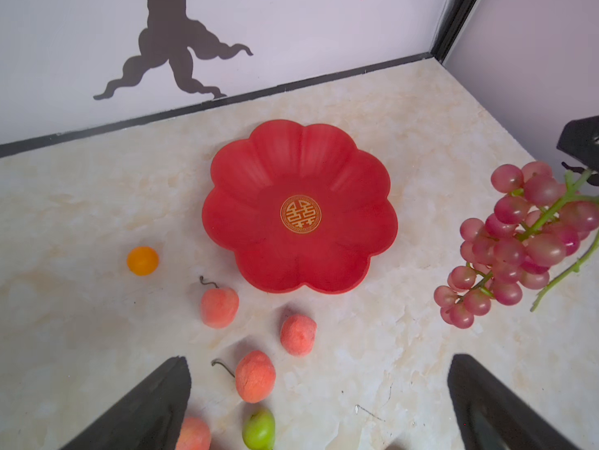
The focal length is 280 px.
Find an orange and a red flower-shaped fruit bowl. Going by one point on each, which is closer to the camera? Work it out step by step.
Orange: pixel (144, 259), depth ≈ 31.5 cm
Red flower-shaped fruit bowl: pixel (297, 208), depth ≈ 40.5 cm
Compare the depths: 31.5 < 40.5
Closer: orange
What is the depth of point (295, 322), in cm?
29.8
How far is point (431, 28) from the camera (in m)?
0.662
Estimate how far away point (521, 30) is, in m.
0.554
